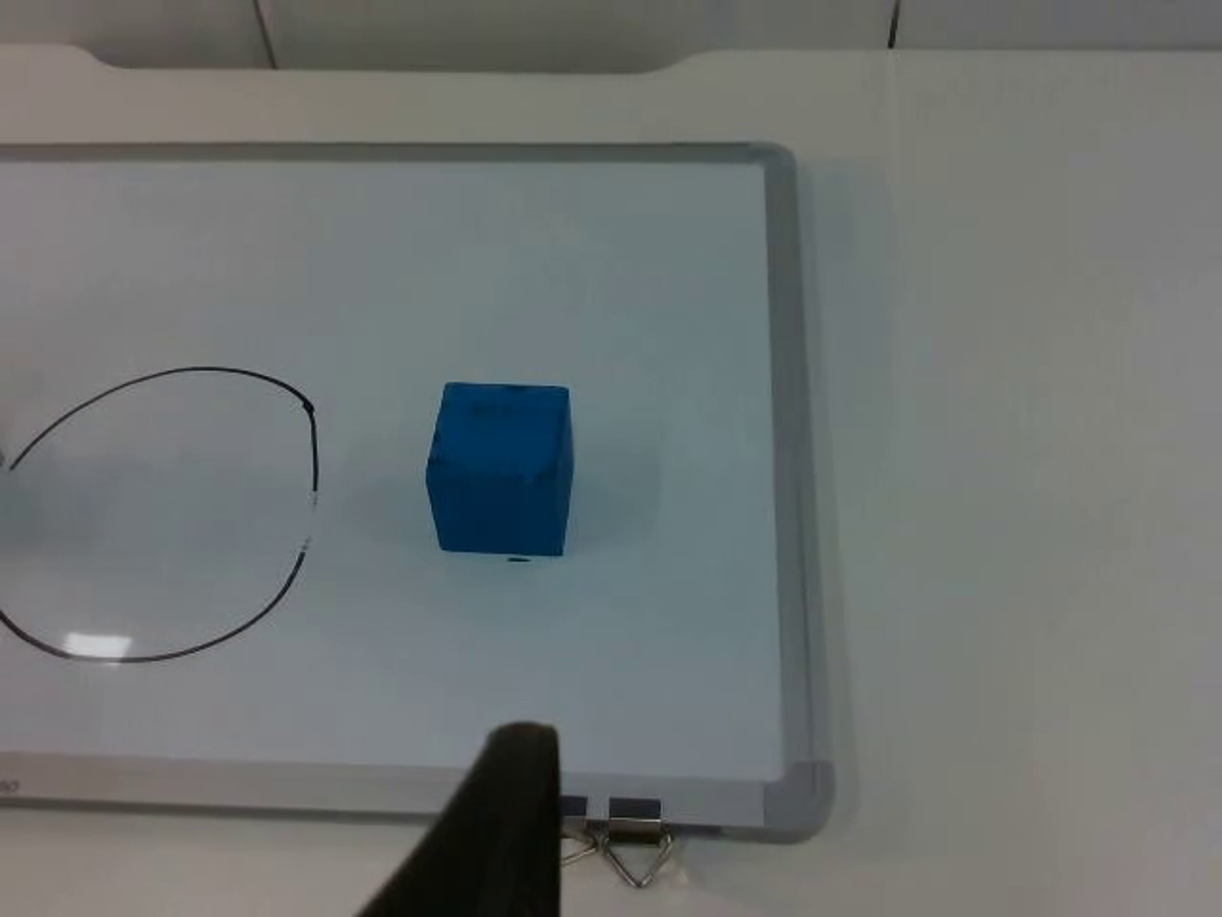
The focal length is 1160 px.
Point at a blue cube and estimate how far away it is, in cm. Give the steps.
Pixel: (499, 476)
Endpoints: (496, 552), (503, 384)
Span in the image = sqrt((503 - 496)^2 + (552 - 384)^2) = 168 px
Actual span ≈ 6.8 cm
Distance from the camera = focal length * actual span / span in the image = 1160 * 6.8 / 168 = 47.0 cm
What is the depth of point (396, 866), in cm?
40.2
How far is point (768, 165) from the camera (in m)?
0.641
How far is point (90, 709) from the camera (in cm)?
44.2
